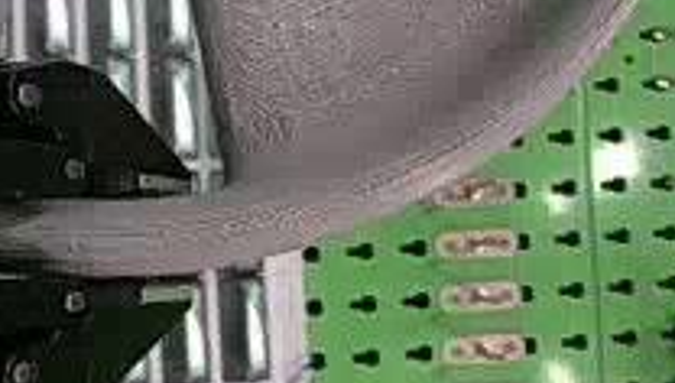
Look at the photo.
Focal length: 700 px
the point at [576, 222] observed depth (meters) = 0.64
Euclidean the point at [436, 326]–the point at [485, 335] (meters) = 0.05
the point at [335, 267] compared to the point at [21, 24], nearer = point at [21, 24]
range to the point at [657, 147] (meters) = 0.64
